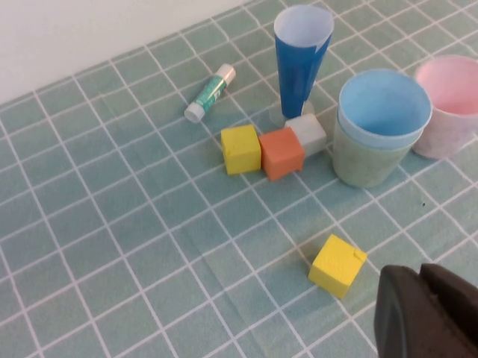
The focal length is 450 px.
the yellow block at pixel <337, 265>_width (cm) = 3.5
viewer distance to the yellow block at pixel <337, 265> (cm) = 38.2
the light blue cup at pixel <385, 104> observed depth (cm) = 42.9
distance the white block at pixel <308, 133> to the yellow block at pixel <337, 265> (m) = 0.146
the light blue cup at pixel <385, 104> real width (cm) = 7.5
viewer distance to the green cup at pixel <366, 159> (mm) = 406
